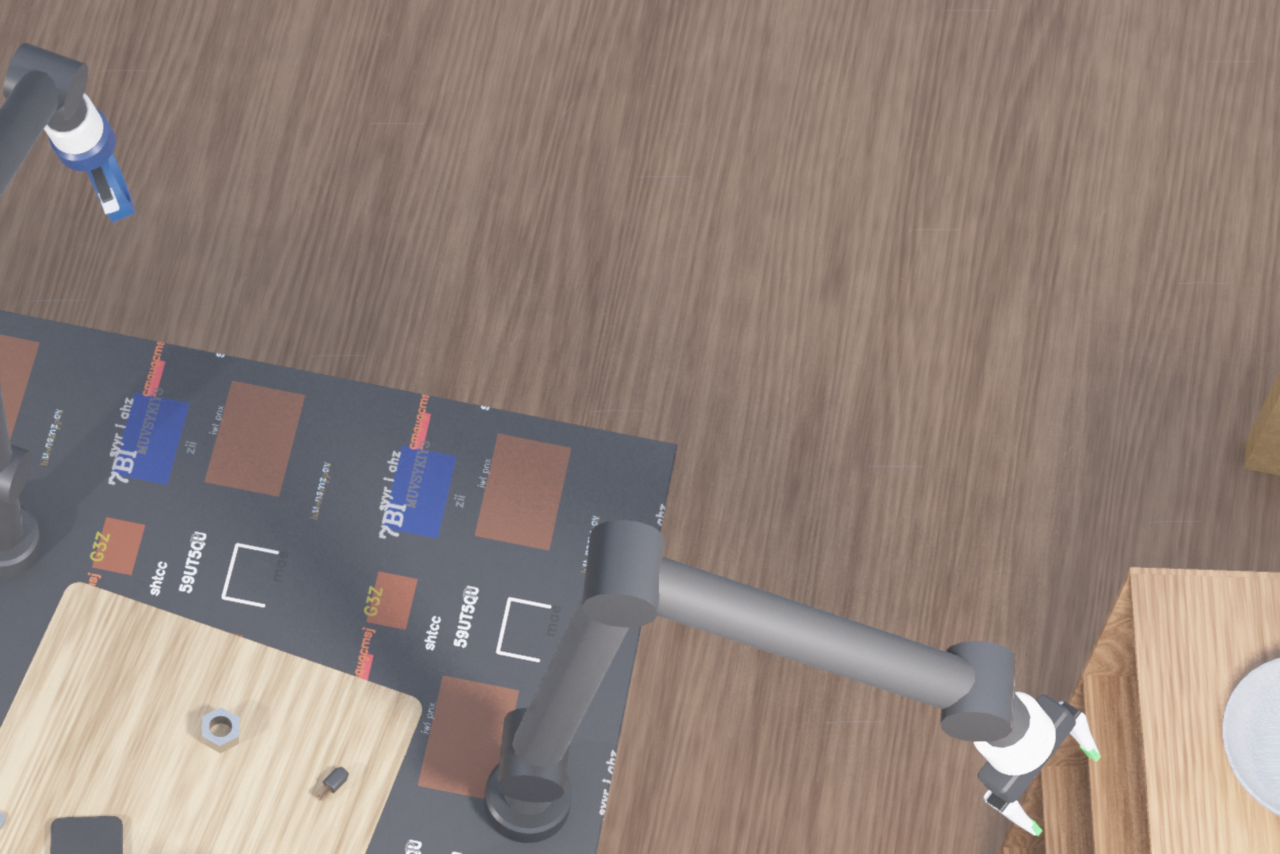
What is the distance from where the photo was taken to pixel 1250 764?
3602 millimetres

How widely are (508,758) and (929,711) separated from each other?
1243 millimetres

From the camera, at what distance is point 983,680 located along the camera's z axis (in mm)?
3404

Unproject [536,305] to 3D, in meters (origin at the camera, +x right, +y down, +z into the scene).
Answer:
(-0.145, -0.170, 4.988)

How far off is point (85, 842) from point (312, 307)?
1.41 m

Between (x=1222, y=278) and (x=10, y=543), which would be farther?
(x=1222, y=278)

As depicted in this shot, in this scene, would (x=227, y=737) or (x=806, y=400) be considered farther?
(x=806, y=400)

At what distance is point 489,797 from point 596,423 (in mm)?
1256

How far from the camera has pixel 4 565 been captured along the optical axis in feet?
12.47

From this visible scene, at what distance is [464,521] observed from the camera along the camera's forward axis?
3907mm

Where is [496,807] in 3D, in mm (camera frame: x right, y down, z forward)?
(-149, 396, 3712)

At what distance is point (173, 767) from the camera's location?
3739mm

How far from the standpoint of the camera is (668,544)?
190.01 inches

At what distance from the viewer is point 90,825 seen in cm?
369.2

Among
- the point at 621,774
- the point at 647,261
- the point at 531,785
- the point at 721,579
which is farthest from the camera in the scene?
the point at 647,261

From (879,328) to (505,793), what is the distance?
154.6 centimetres

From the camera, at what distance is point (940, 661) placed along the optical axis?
11.122 ft

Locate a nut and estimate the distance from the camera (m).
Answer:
(220,719), 3.758 m
